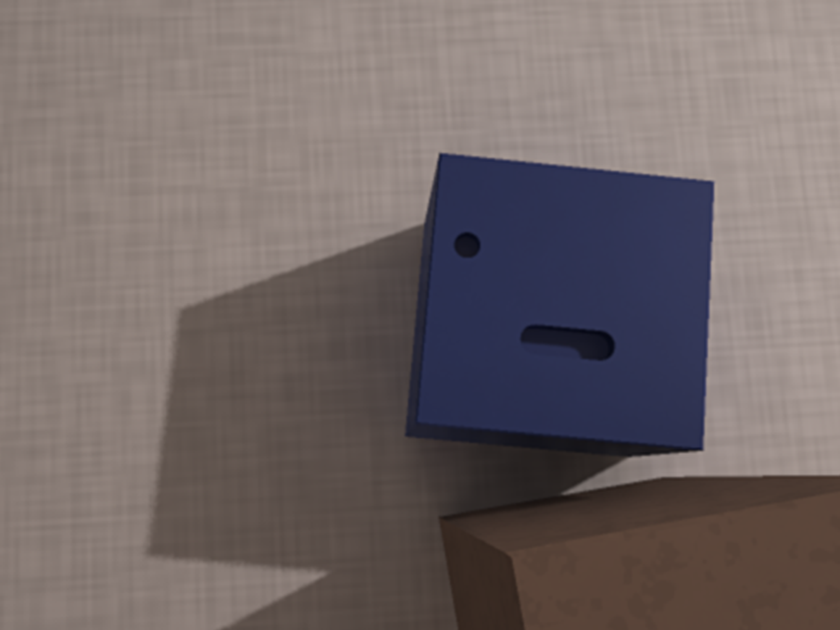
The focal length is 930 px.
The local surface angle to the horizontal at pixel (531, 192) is 0°.
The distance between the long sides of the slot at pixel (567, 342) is 0.3 inches.
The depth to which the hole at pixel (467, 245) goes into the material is 0.2 inches.
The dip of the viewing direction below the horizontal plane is 79°.
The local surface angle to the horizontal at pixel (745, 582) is 0°.
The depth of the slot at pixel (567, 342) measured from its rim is 0.2 inches.
